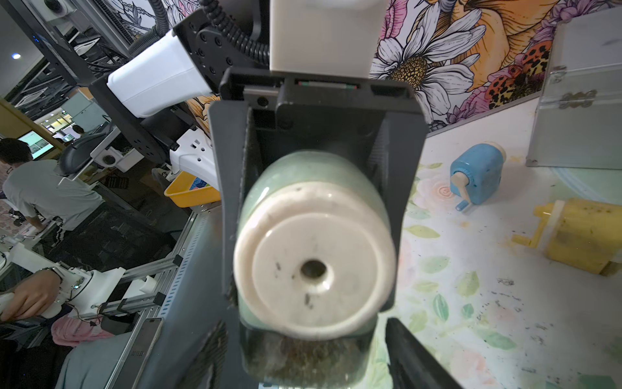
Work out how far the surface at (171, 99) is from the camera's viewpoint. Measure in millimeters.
259 millimeters
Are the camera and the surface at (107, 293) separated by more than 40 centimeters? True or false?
True
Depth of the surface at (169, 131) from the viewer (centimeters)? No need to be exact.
33 centimeters
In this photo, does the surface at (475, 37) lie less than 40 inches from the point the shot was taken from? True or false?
True
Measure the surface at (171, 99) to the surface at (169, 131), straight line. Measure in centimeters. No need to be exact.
9 centimeters
